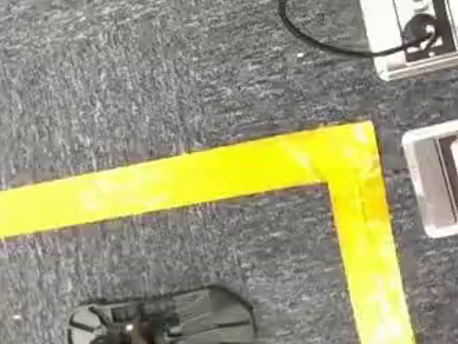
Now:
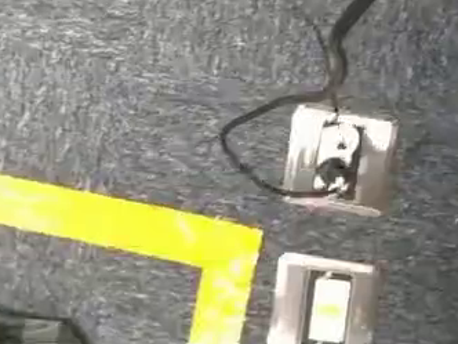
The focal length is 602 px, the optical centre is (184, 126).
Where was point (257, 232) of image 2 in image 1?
[367, 124]
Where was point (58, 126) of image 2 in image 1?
[131, 103]
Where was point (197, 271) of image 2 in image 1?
[322, 186]
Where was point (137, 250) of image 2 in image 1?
[254, 191]
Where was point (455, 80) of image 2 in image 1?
out of view
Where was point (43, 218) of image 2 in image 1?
[153, 197]
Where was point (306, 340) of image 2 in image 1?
out of view
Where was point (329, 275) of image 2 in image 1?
out of view
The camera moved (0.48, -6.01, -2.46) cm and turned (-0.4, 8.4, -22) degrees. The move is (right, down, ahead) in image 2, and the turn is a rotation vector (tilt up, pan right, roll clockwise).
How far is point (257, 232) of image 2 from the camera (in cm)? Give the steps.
In image 1: (367, 124)
Lens distortion: small
Corrected for the turn = (367, 124) rotated by (0.4, -8.4, 22) degrees = (265, 170)
Disparity in y = 170 - 232 = -62 px
Pixels from centre = 170 - 126 = 44 px
Depth = (focal length * move down - pixels from centre * move ahead) / disparity = (602 * (-6.01) - 44 * (-2.46)) / (-62) = (-3618.02 - (-108.24)) / (-62) = -3509.78 / (-62) = 56.6 cm
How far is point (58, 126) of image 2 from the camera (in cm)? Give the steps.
In image 1: (131, 103)
Lens distortion: small
Corrected for the turn = (131, 103) rotated by (0.4, -8.4, 22) degrees = (56, 63)
Disparity in y = 63 - 126 = -63 px
Pixels from centre = 63 - 126 = -63 px
Depth = (focal length * move down - pixels from centre * move ahead) / disparity = (602 * (-6.01) - (-63) * (-2.46)) / (-63) = (-3618.02 - 154.98) / (-63) = -3773 / (-63) = 59.9 cm
